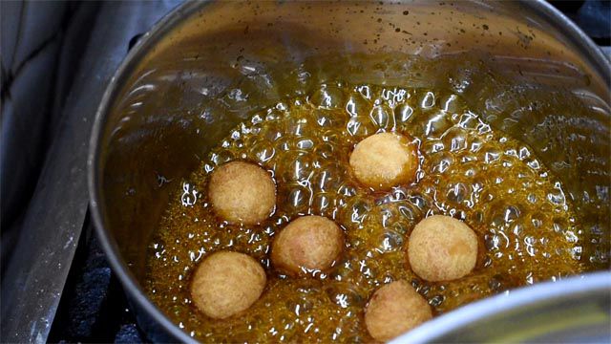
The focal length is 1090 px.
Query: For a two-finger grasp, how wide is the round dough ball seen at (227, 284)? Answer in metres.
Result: 0.037 metres.
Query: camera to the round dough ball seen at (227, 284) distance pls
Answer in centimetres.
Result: 52.6 centimetres.
